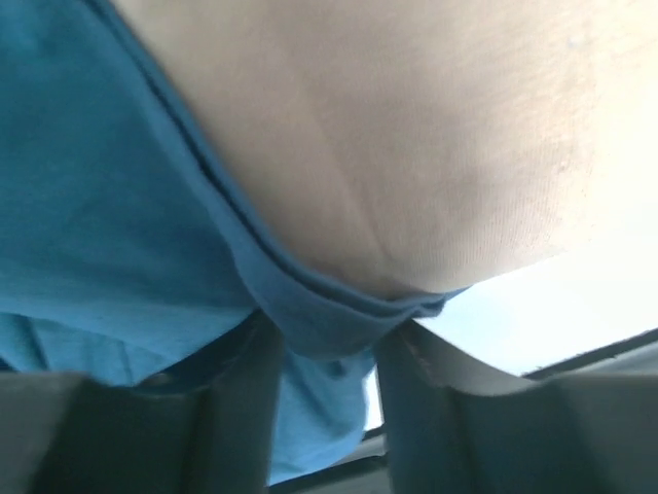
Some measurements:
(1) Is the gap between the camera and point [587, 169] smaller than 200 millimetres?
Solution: Yes
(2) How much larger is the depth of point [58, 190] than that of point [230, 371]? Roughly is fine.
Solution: Approx. 43 millimetres
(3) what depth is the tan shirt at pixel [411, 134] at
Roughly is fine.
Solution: Approx. 97 millimetres
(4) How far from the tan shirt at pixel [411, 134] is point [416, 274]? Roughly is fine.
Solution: Approx. 40 millimetres
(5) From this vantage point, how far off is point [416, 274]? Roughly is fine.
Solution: Approx. 114 millimetres
